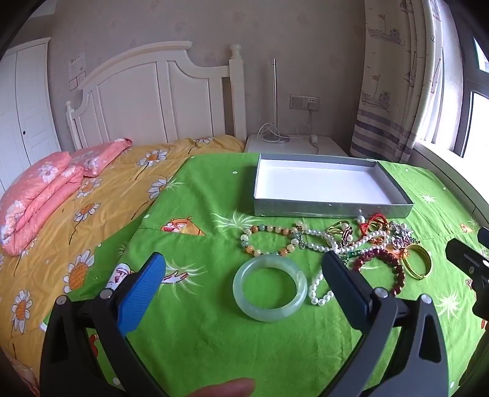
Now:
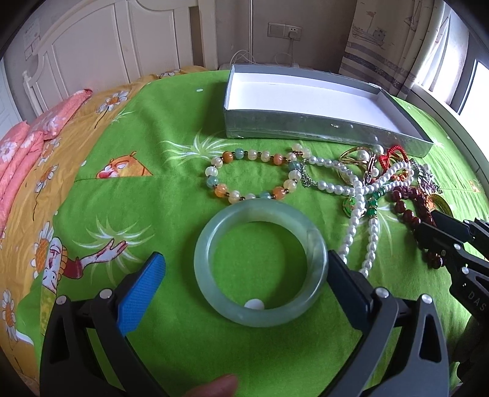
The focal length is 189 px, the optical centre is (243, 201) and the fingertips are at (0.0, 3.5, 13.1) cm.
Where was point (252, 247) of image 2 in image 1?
[265, 281]
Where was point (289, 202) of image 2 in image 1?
[289, 258]
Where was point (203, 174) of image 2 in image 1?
[239, 238]
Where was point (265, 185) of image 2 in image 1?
[276, 247]
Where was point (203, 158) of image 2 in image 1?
[239, 228]
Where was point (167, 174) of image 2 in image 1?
[216, 237]
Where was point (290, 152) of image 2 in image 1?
[293, 227]
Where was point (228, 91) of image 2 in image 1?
[256, 180]
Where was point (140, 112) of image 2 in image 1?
[191, 186]
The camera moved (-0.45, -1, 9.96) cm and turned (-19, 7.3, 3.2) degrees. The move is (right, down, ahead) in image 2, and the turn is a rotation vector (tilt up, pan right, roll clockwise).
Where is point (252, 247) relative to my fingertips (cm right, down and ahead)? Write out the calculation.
In image 1: (265, 281)
Lens distortion: too large to triangulate
Estimated depth ≈ 12.0 cm
Right of the camera = (x − centre x) × depth / focal length = (252 − 243) × 12.0 / 189 = 0.6 cm
Down from the camera = (y − centre y) × depth / focal length = (247 − 201) × 12.0 / 189 = 2.9 cm
From the fingertips = (right, down, depth) − fingertips = (0.6, 2.9, 12.0) − (0.0, 3.5, 13.1) = (0.6, -0.6, -1.1) cm
Between the fingers? yes
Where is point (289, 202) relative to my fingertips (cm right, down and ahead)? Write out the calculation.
In image 1: (289, 258)
Lens distortion: too large to triangulate
Estimated depth ≈ 13.8 cm
Right of the camera = (x − centre x) × depth / focal length = (289 − 243) × 13.8 / 189 = 3.4 cm
Down from the camera = (y − centre y) × depth / focal length = (202 − 201) × 13.8 / 189 = 0.1 cm
From the fingertips = (right, down, depth) − fingertips = (3.4, 0.1, 13.8) − (0.0, 3.5, 13.1) = (3.4, -3.4, 0.7) cm
Between the fingers? no
